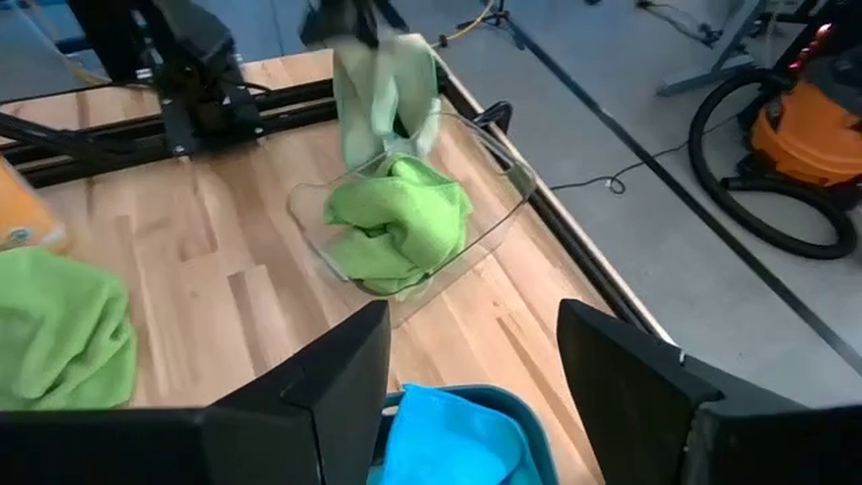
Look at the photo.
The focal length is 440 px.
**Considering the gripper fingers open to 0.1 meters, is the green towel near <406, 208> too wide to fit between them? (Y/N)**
Y

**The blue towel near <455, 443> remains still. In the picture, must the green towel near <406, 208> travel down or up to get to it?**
down

